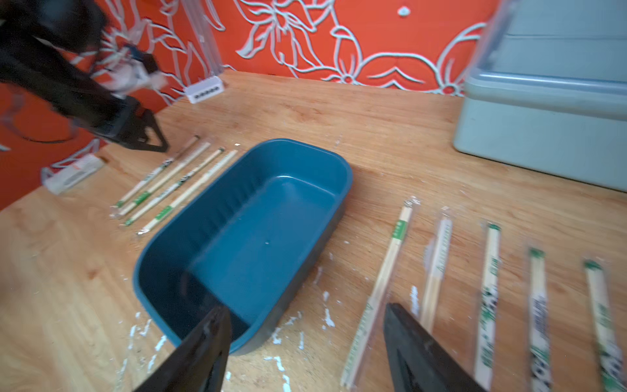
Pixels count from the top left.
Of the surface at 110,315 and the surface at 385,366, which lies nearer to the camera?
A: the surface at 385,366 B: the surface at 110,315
A
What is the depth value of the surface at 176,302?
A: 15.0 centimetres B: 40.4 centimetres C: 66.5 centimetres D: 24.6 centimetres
D
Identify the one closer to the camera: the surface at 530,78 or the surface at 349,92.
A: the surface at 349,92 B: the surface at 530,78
B
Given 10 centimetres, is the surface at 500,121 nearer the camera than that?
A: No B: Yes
A
